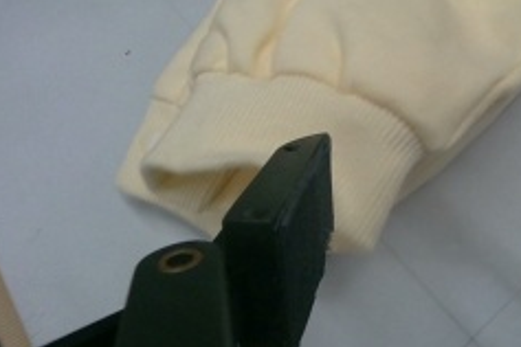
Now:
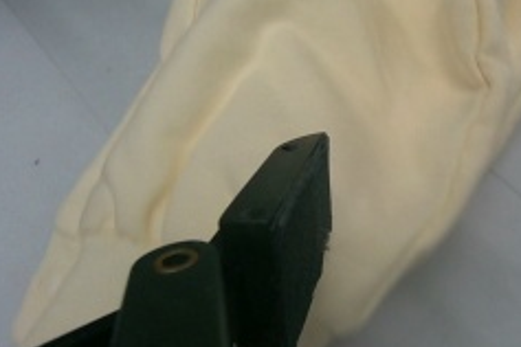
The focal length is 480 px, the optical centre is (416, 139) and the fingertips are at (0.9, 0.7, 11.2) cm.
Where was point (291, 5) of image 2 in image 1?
out of view
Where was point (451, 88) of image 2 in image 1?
out of view
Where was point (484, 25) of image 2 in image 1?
out of view
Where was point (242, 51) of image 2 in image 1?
out of view
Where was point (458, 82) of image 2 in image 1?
out of view
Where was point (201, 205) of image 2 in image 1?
[304, 51]
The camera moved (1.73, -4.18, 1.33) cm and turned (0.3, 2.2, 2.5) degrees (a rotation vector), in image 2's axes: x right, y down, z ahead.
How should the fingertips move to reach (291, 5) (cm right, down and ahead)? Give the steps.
Match in image 1: out of view, so can't triangulate
Depth by eye: about 16.3 cm
Right of the camera = (x - centre x) * depth / focal length = (291 - 416) * 16.3 / 480 = -4.2 cm
Down from the camera = (y - centre y) * depth / focal length = (5 - 139) * 16.3 / 480 = -4.6 cm
Offset = (right, down, depth) - fingertips = (-4.2, -4.6, 16.3) - (0.9, 0.7, 11.2) = (-5.1, -5.3, 5.1) cm
Would the fingertips close on that exact spot? no
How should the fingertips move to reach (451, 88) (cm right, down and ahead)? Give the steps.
Match in image 1: out of view, so can't triangulate
Depth by eye: about 17.2 cm
Right of the camera = (x - centre x) * depth / focal length = (451 - 416) * 17.2 / 480 = 1.3 cm
Down from the camera = (y - centre y) * depth / focal length = (88 - 139) * 17.2 / 480 = -1.8 cm
Offset = (right, down, depth) - fingertips = (1.3, -1.8, 17.2) - (0.9, 0.7, 11.2) = (0.4, -2.5, 6.0) cm
Would the fingertips close on that exact spot? no
